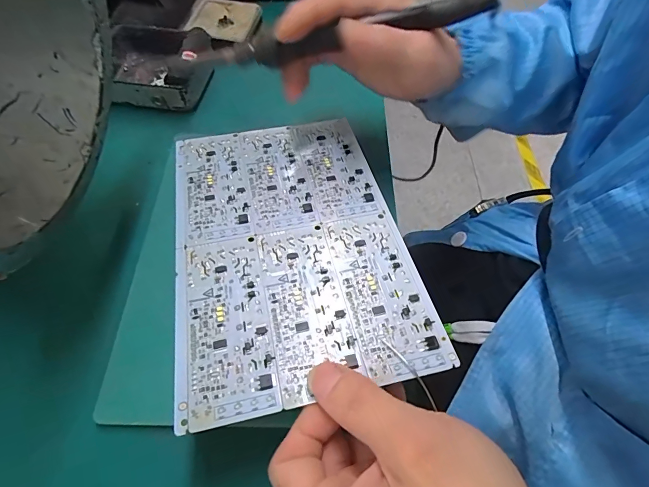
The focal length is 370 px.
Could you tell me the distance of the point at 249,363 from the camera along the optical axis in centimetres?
18.1

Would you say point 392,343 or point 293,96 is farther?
point 293,96

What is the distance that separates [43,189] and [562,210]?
14.85 inches

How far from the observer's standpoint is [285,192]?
0.253 m

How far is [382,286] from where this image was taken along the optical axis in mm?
209

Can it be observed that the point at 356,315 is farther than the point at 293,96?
No

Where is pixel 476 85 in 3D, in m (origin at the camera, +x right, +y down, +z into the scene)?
(0.108, -0.112, 0.261)

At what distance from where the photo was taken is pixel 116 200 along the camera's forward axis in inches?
11.08

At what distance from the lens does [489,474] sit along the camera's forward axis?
5.12 inches

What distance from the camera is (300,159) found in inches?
10.75

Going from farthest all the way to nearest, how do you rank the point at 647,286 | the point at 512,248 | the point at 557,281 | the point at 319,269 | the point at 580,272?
the point at 512,248 > the point at 557,281 > the point at 580,272 > the point at 647,286 > the point at 319,269

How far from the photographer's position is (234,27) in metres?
0.378

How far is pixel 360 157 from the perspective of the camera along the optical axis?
275 mm

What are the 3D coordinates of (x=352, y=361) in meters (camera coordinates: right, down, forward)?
(0.014, 0.058, 0.181)

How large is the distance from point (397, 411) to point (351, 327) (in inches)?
2.20

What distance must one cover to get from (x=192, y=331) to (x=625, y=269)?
10.98 inches

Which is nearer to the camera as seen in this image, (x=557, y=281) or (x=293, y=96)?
(x=293, y=96)

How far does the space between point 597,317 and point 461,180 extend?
1003 millimetres

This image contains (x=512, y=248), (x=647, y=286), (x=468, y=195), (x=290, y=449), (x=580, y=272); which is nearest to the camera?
(x=290, y=449)

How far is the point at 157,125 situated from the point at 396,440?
31.0 cm

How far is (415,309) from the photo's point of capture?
0.199 metres

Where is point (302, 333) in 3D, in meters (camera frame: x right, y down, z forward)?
(-0.011, 0.047, 0.191)

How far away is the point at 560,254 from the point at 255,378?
271 millimetres
